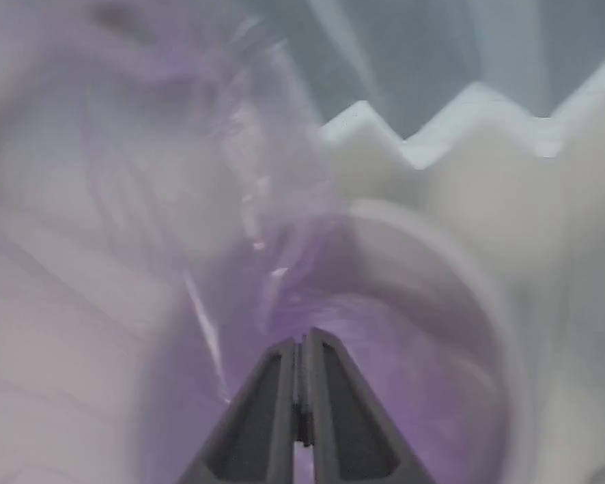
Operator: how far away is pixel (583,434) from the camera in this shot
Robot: around 23.8cm
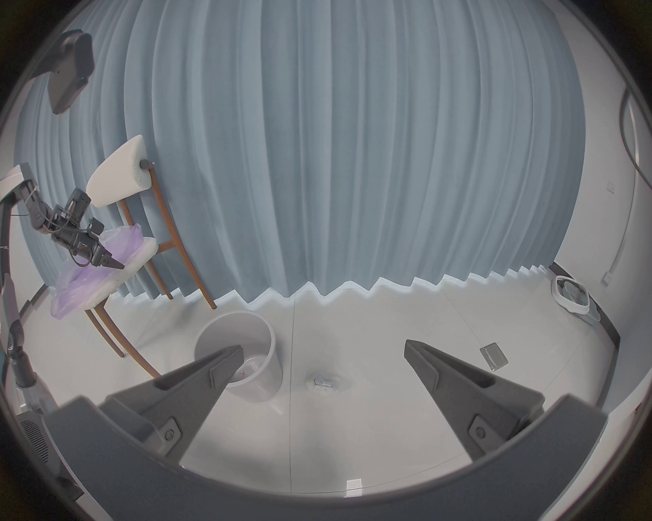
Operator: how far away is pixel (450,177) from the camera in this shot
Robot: around 53.8cm
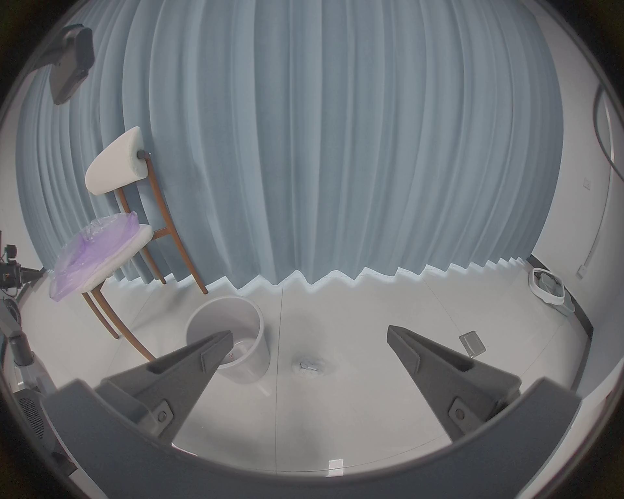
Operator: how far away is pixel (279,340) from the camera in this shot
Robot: around 58.4cm
